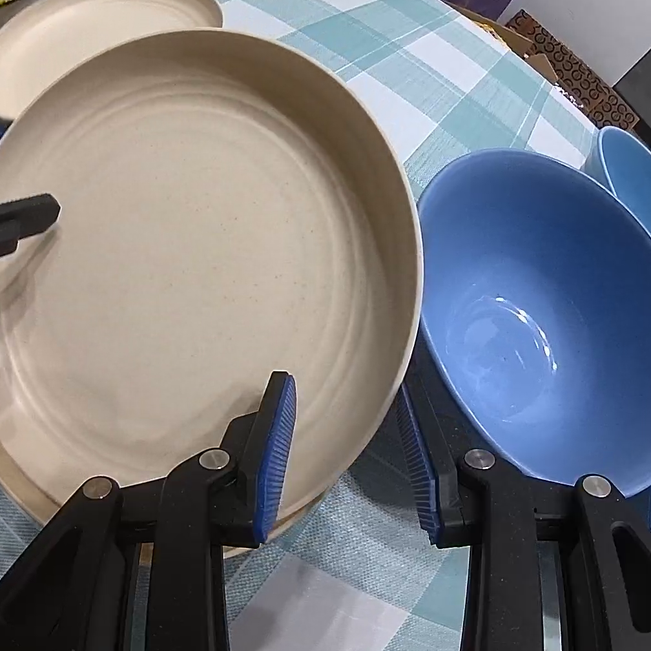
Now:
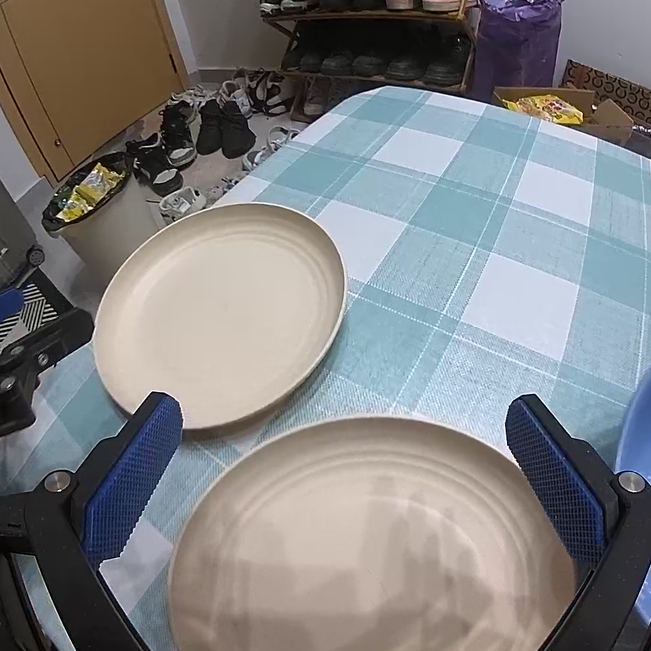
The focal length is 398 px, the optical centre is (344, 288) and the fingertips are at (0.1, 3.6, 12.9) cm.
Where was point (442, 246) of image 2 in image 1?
[320, 52]
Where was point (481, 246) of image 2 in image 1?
[356, 64]
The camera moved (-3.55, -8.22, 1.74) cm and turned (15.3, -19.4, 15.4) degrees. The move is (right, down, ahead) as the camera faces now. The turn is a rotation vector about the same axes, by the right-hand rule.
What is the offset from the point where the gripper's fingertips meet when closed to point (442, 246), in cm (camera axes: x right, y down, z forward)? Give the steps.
Match in image 1: (320, 52)
Lens distortion: too large to triangulate
Depth by eye ≈ 31.1 cm
Right of the camera ≈ 7.9 cm
Down from the camera ≈ -3.4 cm
From the fingertips = (right, down, depth) - fingertips = (7.9, -3.4, 31.1) - (0.1, 3.6, 12.9) = (7.8, -7.0, 18.2) cm
If I closed now, would that point be between the fingertips? no
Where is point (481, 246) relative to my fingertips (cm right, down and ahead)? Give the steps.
Match in image 1: (356, 64)
Lens distortion: too large to triangulate
Depth by eye ≈ 30.6 cm
Right of the camera ≈ 11.1 cm
Down from the camera ≈ -3.4 cm
From the fingertips = (right, down, depth) - fingertips = (11.1, -3.4, 30.6) - (0.1, 3.6, 12.9) = (11.0, -7.0, 17.7) cm
If I closed now, would that point be between the fingertips? no
